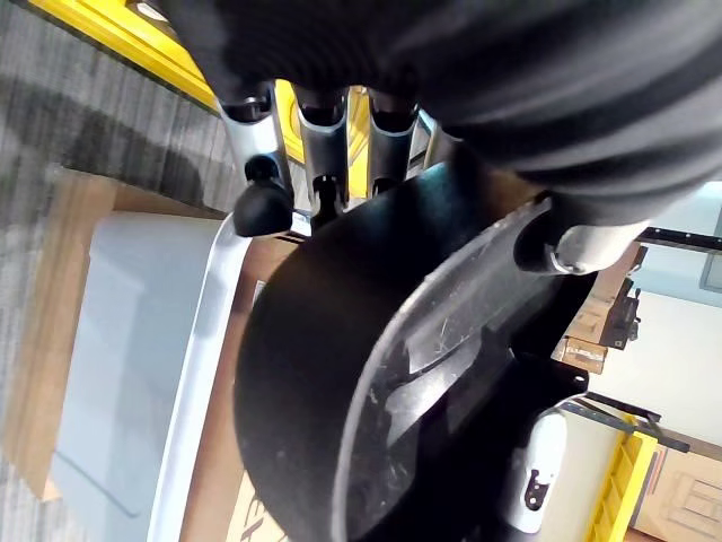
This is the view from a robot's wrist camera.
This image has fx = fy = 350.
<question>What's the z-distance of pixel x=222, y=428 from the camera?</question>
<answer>373mm</answer>
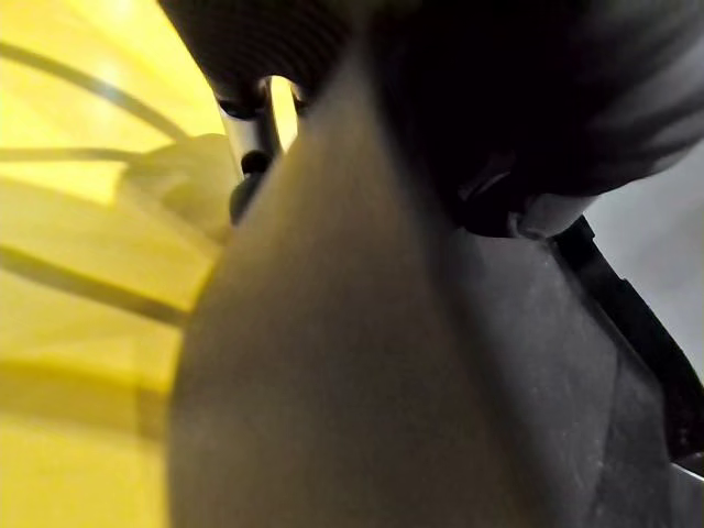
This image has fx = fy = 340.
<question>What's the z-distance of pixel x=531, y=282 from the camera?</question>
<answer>81mm</answer>
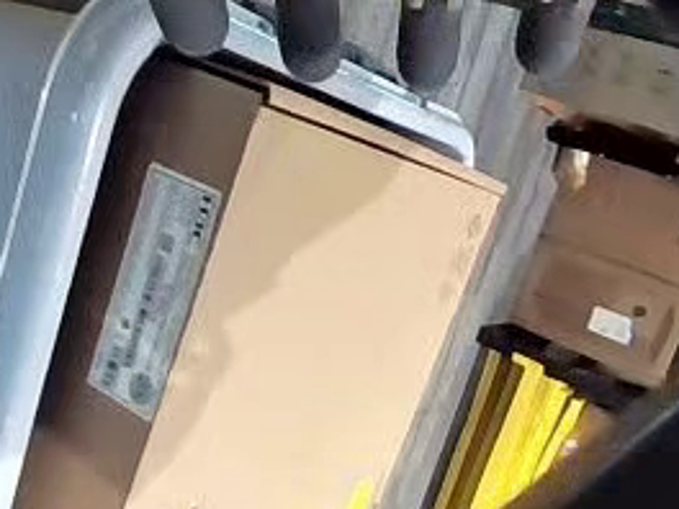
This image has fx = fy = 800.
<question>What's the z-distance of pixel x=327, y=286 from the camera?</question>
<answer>467mm</answer>
